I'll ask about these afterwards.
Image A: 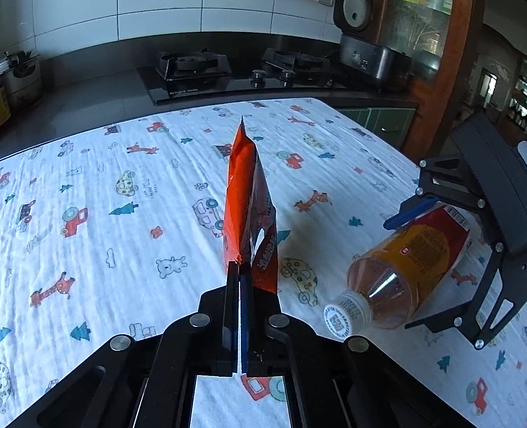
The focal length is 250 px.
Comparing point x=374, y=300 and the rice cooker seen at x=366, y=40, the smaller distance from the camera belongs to point x=374, y=300.
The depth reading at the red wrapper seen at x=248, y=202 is 13.5cm.
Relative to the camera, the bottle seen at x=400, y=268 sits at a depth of 15.2cm.
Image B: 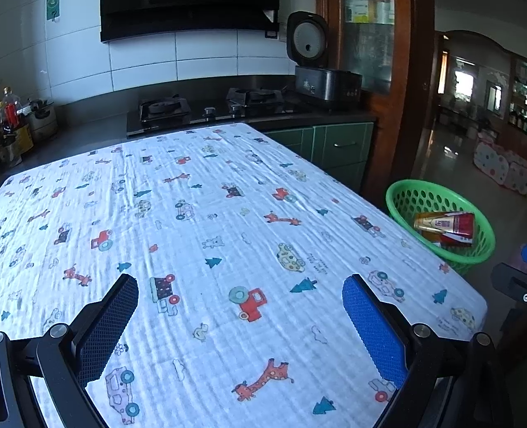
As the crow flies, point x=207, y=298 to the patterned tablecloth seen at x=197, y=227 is 11.8cm.
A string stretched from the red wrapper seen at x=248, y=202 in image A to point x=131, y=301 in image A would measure 12.8cm.
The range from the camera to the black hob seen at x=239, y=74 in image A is 69.3cm.
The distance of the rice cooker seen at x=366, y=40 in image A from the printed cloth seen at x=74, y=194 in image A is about 106.7cm.
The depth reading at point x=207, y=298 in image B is 24.3cm.
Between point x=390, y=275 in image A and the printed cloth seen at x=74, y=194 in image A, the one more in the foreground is point x=390, y=275 in image A.
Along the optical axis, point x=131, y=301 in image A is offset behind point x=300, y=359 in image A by 11.0cm.
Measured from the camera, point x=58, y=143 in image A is 31.9cm away.
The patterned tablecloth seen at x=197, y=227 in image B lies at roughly 33.5cm from the camera.
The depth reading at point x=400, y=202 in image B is 52.0cm.
